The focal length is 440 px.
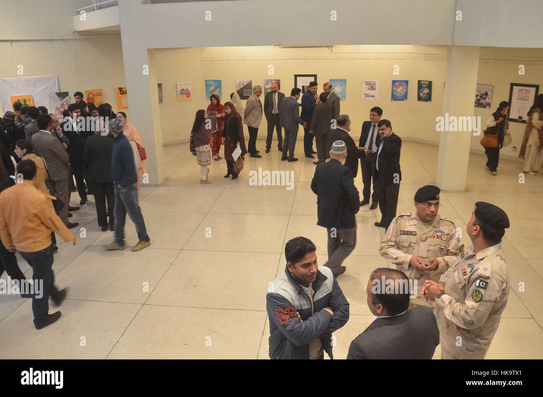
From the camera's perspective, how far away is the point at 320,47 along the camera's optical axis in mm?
13680

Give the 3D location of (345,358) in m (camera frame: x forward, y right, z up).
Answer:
(4.53, 0.76, -1.64)

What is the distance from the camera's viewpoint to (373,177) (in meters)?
8.17

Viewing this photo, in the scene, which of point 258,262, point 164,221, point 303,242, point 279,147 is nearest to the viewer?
point 303,242

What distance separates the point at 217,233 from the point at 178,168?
4.42 m

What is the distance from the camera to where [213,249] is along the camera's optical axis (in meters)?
7.10

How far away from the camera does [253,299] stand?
5.67 metres

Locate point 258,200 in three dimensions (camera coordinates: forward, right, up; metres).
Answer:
(9.27, -0.28, -0.04)

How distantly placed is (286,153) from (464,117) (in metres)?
4.73

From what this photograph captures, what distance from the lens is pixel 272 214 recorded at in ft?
27.7

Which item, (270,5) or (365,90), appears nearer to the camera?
(270,5)

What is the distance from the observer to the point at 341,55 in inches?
540

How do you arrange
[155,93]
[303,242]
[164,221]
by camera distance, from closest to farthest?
[303,242] → [164,221] → [155,93]

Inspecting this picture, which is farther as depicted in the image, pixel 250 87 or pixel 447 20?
pixel 250 87

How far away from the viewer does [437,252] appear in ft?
13.2

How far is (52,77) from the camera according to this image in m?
11.9

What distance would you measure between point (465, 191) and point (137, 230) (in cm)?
679

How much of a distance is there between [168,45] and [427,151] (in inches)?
307

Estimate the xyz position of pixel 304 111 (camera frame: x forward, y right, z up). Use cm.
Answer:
(1180, 89, 233)

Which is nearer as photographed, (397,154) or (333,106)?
(397,154)

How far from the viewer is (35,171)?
5035 mm

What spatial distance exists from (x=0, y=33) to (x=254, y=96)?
257 inches

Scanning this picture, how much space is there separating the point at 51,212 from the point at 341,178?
340cm
